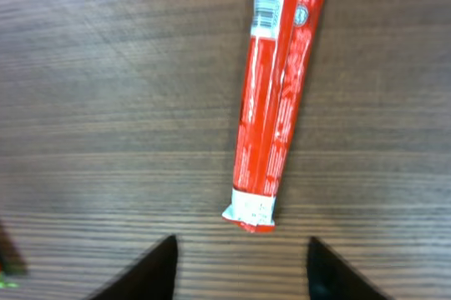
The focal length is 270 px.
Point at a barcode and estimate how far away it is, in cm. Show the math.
Pixel: (266, 32)
Edges: (253, 16), (279, 19)
Size in pixels = √((279 − 253)² + (19 − 16)²) = 26 px
True size ≈ 1.2 cm
Depth = focal length × true size / size in pixels = 270 × 1.2 / 26 = 12.5 cm
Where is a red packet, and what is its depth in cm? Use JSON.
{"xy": [286, 17], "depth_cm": 12.3}
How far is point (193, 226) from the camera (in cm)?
18.5
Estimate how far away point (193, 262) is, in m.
0.20
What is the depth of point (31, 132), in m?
0.18
